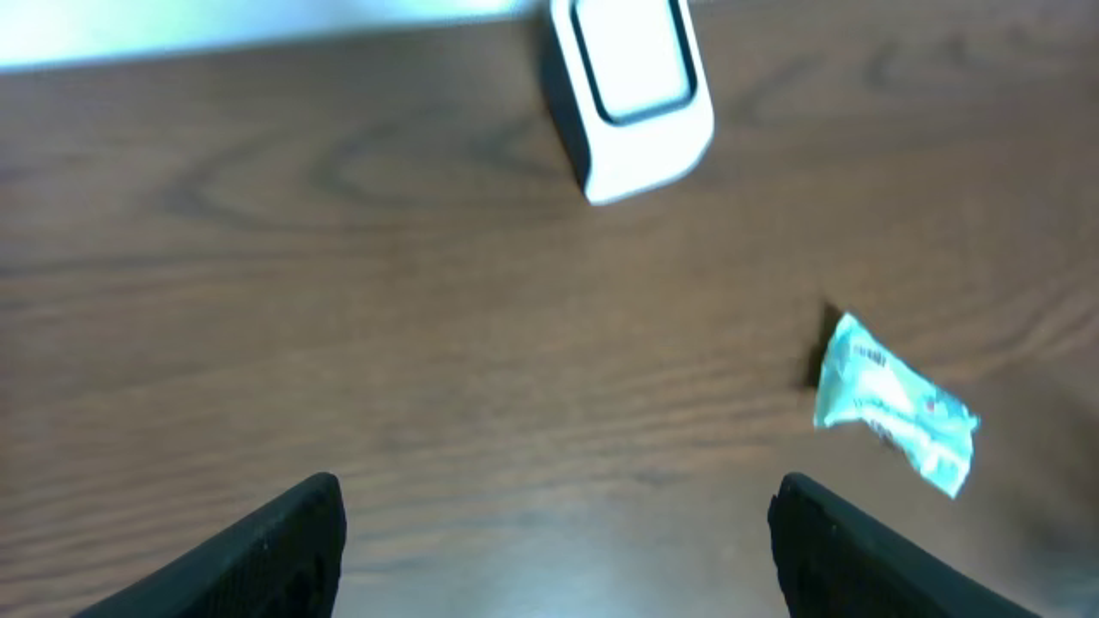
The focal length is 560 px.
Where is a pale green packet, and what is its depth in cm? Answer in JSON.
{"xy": [871, 392], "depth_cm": 36.1}
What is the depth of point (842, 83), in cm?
45.2
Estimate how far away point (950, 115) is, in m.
0.466
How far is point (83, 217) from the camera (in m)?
0.331
